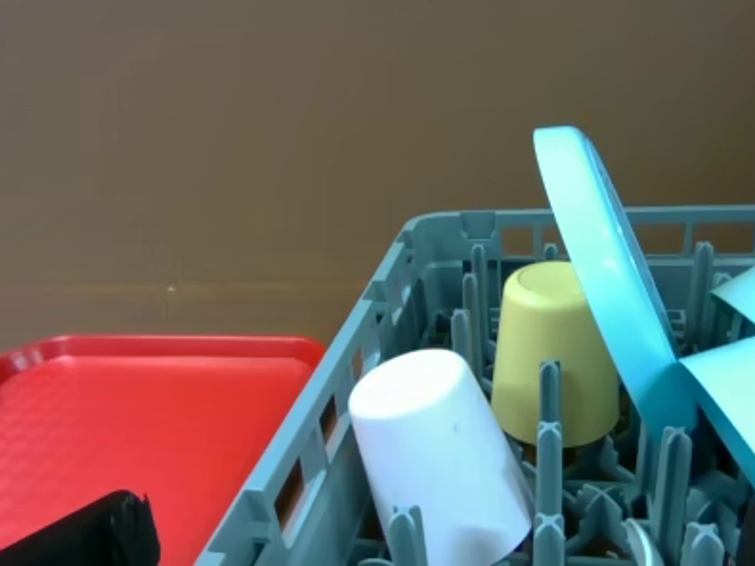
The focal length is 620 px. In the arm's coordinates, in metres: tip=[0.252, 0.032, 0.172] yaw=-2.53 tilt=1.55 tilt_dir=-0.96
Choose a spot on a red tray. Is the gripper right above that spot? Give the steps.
Red tray: at (96, 413)
Where the gripper would land: below the picture
Gap right in the picture ≈ -0.269 m
Gap up in the picture ≈ 0.302 m
Picture right, in the arm's axes = (cos(yaw), sin(yaw)) = (cos(-2.53), sin(-2.53)) = (-0.819, -0.574)
Picture up, in the arm's axes = (-sin(yaw), cos(yaw)) = (0.574, -0.819)
Move = gap right · picture right + gap up · picture up = -0.269 · (-0.819, -0.574) + 0.302 · (0.574, -0.819) = (0.394, -0.093) m
New position = tip + move = (0.252, 0.032) + (0.394, -0.093) = (0.646, -0.061) m
Length of the move = √(0.394² + (-0.093)²) = 0.405 m
Lined up (within 0.02 m)? 0.405 ≥ 0.02, so no
